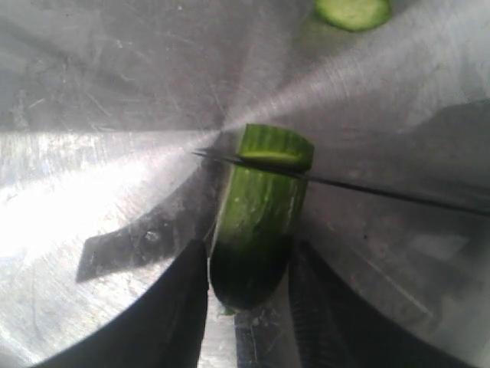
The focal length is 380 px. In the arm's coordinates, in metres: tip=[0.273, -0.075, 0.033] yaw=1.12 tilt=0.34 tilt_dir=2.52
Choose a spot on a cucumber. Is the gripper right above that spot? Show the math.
Cucumber: at (354, 15)
Spot straight below the gripper: (249, 267)
Gap right in the picture ~ 0.033 m
Gap up in the picture ~ 0.081 m
Picture right, in the arm's axes = (cos(yaw), sin(yaw)) = (cos(1.12), sin(1.12)) = (0.436, 0.900)
Picture up, in the arm's axes = (-sin(yaw), cos(yaw)) = (-0.900, 0.436)
Move = gap right * picture right + gap up * picture up = 0.033 * (0.436, 0.900) + 0.081 * (-0.900, 0.436) = (-0.059, 0.065) m
New position = tip + move = (0.273, -0.075) + (-0.059, 0.065) = (0.214, -0.010) m
Distance to move = sqrt((-0.059)**2 + 0.065**2) = 0.088 m
Lined up (within 0.02 m)? 0.088 >= 0.02, so no
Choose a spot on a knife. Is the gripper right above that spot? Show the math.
Knife: at (210, 153)
Spot straight below the gripper: (249, 267)
Gap right in the picture ~ -0.013 m
Gap up in the picture ~ 0.036 m
Picture right, in the arm's axes = (cos(yaw), sin(yaw)) = (cos(1.12), sin(1.12)) = (0.436, 0.900)
Picture up, in the arm's axes = (-sin(yaw), cos(yaw)) = (-0.900, 0.436)
Move = gap right * picture right + gap up * picture up = -0.013 * (0.436, 0.900) + 0.036 * (-0.900, 0.436) = (-0.038, 0.004) m
New position = tip + move = (0.273, -0.075) + (-0.038, 0.004) = (0.235, -0.071) m
Distance to move = sqrt((-0.038)**2 + 0.004**2) = 0.038 m
Lined up (within 0.02 m)? 0.038 >= 0.02, so no
